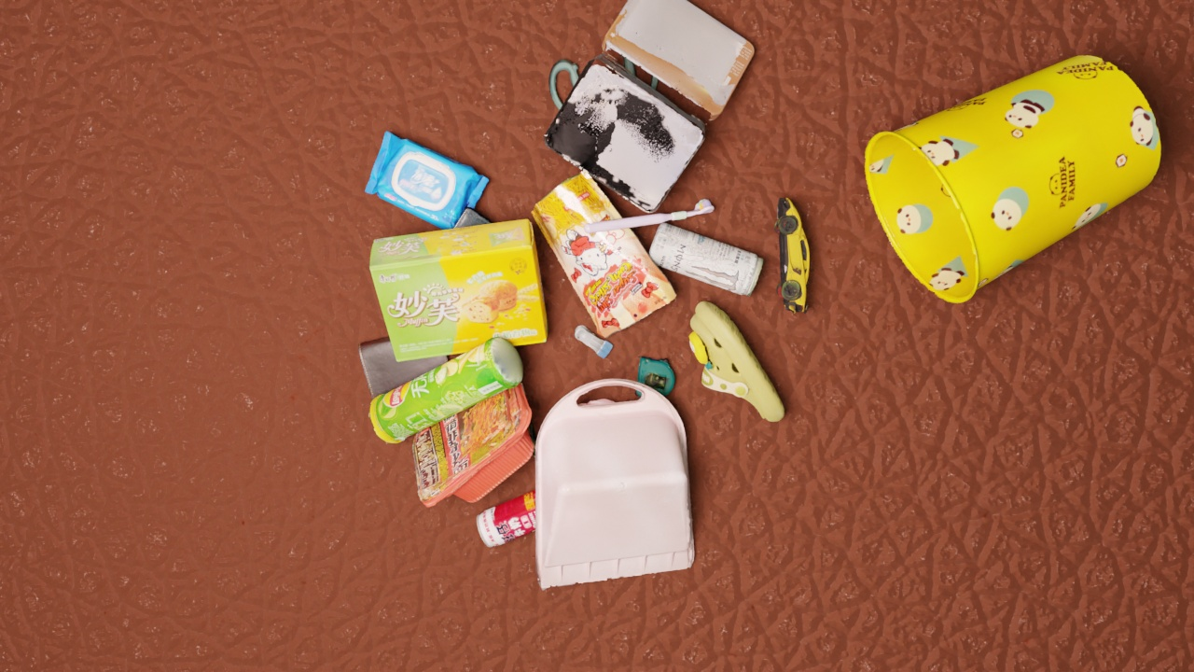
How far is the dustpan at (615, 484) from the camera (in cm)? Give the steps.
Edges: (615, 379), (615, 579)
True size across the line of sight ≈ 27.2 cm
Size in pixels = 579 − 379 = 200 px
Focal length ≈ 860 px
Distance from the camera = focal length × true size ÷ size in pixels = 860 × 27.2 ÷ 200 = 117.0 cm
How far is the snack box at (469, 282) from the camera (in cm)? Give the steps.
Edges: (378, 301), (540, 279)
True size across the line of sight ≈ 21.6 cm
Size in pixels = √((540 − 378)² + (301 − 279)²) = 163 px
Distance from the camera = focal length × true size ÷ size in pixels = 860 × 21.6 ÷ 163 = 114.0 cm
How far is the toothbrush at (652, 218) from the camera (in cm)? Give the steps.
Edges: (586, 232), (712, 205)
True size across the line of sight ≈ 16.9 cm
Size in pixels = √((712 − 586)² + (232 − 205)²) = 129 px
Distance from the camera = focal length × true size ÷ size in pixels = 860 × 16.9 ÷ 129 = 112.7 cm
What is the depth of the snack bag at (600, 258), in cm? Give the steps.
Edges: (564, 181), (641, 320)
True size across the line of sight ≈ 21.4 cm
Size in pixels = √((641 − 564)² + (320 − 181)²) = 159 px
Distance from the camera = focal length × true size ÷ size in pixels = 860 × 21.4 ÷ 159 = 115.7 cm
